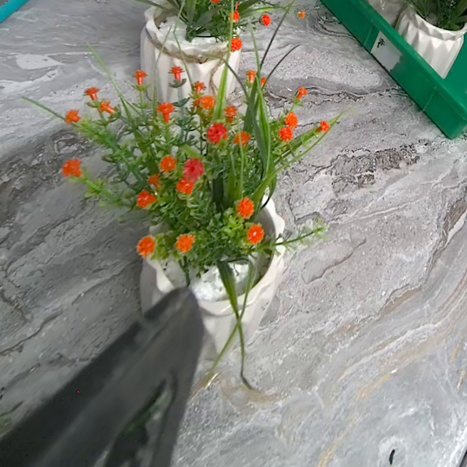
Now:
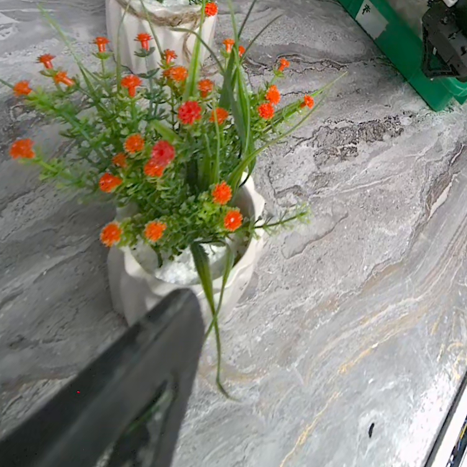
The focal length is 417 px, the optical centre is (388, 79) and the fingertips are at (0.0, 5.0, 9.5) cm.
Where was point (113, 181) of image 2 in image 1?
[149, 199]
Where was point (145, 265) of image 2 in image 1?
[175, 283]
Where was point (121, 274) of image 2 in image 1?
[152, 292]
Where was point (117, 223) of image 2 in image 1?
[151, 237]
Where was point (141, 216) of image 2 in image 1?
[173, 232]
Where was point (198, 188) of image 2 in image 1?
[224, 206]
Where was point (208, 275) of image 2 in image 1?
[235, 295]
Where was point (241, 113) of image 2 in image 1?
[263, 137]
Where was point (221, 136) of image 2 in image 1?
[244, 158]
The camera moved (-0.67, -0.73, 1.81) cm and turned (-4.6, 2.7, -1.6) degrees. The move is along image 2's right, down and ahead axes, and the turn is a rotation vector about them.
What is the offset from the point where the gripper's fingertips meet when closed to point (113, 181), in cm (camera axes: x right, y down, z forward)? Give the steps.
In image 1: (149, 199)
Lens distortion: small, but non-square pixels can throw off triangulation
Depth by eye: about 18.5 cm
Right of the camera: about -12.2 cm
Down from the camera: about 4.3 cm
From the fingertips = (right, down, depth) - fingertips = (-12.2, 4.3, 18.5) - (0.0, 5.0, 9.5) = (-12.2, -0.7, 9.0) cm
Would closing now pinch that exact spot? no
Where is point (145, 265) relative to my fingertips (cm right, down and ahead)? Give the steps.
In image 1: (175, 283)
Lens distortion: small
Corrected for the turn = (175, 283) rotated by (4.6, -2.7, 1.6) degrees = (152, 241)
Disparity in y = 241 - 265 = -24 px
Pixels from centre = 241 - 79 = 162 px
Depth = (focal length * move down - pixels from centre * move ahead) / disparity = (417 * (-0.73) - 162 * 1.81) / (-24) = (-304.41 - 293.22) / (-24) = -597.63 / (-24) = 24.9 cm
Right of the camera: about -14.5 cm
Down from the camera: about 10.4 cm
From the fingertips = (right, down, depth) - fingertips = (-14.5, 10.4, 24.9) - (0.0, 5.0, 9.5) = (-14.5, 5.4, 15.4) cm
Would closing now pinch that exact spot? no
